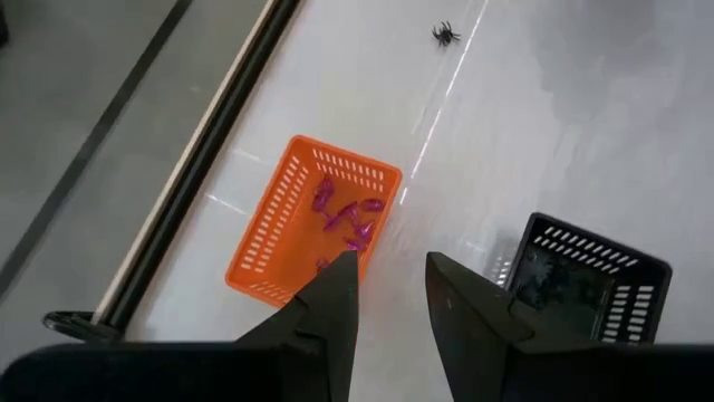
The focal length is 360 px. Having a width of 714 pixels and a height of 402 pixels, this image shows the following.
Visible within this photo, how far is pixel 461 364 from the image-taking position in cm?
7.9

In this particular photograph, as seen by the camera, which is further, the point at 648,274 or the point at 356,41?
the point at 356,41

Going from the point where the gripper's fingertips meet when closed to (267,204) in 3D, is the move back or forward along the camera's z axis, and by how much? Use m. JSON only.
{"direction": "forward", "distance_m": 0.229}

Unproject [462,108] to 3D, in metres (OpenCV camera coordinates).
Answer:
(0.113, -0.106, 0.397)

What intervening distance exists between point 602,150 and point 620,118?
0.135ft

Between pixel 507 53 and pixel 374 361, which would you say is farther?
pixel 507 53

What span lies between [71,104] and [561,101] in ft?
6.26

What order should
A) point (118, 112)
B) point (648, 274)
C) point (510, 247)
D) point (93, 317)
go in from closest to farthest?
point (648, 274) < point (510, 247) < point (93, 317) < point (118, 112)

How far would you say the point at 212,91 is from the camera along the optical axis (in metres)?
1.47

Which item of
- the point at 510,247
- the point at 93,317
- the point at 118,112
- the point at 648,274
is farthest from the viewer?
the point at 118,112

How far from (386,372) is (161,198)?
12.00 inches

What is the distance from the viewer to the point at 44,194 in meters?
1.44

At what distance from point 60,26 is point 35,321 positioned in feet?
4.43

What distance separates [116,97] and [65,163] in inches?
13.43

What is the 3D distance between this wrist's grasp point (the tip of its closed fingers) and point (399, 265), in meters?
0.26

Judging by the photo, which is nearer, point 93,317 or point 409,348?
point 409,348

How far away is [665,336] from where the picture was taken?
31.7 cm

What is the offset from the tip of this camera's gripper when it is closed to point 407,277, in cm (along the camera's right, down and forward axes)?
(3.7, 5.2, 24.7)

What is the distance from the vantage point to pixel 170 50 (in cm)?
156.8

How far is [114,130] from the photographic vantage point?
1.49m

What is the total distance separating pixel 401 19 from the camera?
0.44 metres

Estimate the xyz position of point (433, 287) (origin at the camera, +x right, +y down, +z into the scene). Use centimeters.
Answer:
(1.9, 2.2, 9.6)

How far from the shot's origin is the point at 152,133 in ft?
4.77

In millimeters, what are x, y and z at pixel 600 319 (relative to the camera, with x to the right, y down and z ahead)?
(216, 103, 321)

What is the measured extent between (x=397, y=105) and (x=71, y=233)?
1.52 m

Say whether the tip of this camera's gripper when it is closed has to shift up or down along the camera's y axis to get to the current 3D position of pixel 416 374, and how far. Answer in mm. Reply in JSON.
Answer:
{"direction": "down", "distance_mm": 137}

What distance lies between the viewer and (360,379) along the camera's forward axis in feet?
1.10
